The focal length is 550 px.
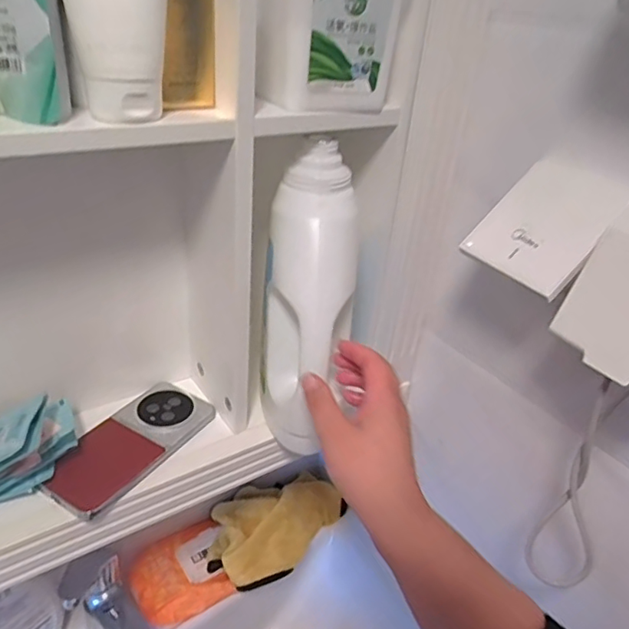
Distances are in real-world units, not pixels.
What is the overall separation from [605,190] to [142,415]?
461 mm

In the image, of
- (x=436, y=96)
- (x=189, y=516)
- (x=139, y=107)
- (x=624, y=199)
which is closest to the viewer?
(x=139, y=107)

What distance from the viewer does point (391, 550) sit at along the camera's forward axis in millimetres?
379

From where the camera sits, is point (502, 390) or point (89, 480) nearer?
point (89, 480)

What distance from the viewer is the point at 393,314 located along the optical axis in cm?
59.0

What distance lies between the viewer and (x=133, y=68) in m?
0.345

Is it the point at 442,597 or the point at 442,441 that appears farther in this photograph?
the point at 442,441

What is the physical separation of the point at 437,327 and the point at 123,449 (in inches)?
13.50

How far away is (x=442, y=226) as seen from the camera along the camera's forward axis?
53.7cm

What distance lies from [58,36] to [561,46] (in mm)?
352

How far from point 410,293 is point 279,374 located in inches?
6.58

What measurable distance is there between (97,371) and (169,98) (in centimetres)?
30.2

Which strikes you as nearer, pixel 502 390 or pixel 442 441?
pixel 502 390

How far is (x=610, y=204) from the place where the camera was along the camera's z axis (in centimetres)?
42.1

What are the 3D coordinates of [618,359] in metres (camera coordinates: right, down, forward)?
(0.195, 0.029, 0.351)

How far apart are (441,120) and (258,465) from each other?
37.6cm

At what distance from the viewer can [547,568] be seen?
52.3 cm

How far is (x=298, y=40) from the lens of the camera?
0.404 m

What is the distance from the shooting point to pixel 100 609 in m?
0.633

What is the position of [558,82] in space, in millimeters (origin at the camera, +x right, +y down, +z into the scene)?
(188, -178, 421)

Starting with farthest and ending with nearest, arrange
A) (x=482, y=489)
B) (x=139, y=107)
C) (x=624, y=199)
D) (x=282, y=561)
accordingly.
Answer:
(x=282, y=561) > (x=482, y=489) > (x=624, y=199) > (x=139, y=107)

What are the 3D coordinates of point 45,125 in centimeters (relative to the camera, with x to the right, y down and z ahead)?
(-16.7, -11.7, 34.0)

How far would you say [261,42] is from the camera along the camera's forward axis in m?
0.425
